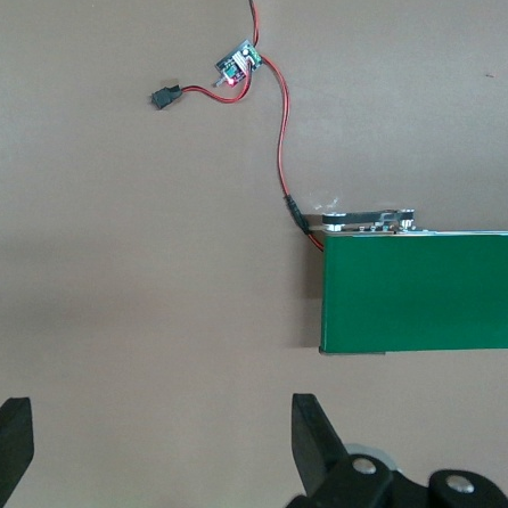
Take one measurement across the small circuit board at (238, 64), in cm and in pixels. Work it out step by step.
Physical size ≈ 6.2 cm
Opposite edges: (216, 82), (256, 50)
Size in pixels = √((256 − 216)² + (82 − 50)²) = 51 px
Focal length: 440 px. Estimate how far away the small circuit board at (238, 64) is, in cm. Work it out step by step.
Distance from the camera = focal length × physical size / size in pixels = 440 × 6.2 / 51 = 53.5 cm
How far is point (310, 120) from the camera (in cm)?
57.3
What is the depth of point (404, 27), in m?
0.554
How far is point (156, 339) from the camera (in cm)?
62.4
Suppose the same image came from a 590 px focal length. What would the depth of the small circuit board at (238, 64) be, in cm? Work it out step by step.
Distance from the camera = focal length × physical size / size in pixels = 590 × 6.2 / 51 = 71.7 cm
